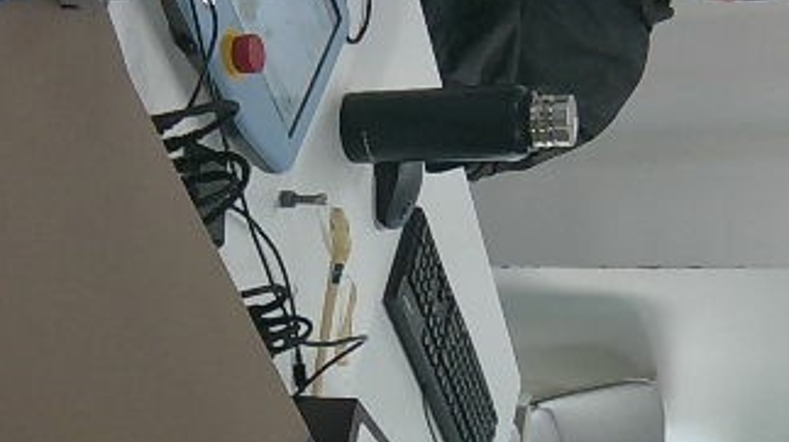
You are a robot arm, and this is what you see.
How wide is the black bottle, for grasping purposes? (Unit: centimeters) 7.0
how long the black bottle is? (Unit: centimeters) 22.9
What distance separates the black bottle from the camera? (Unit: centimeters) 107.9
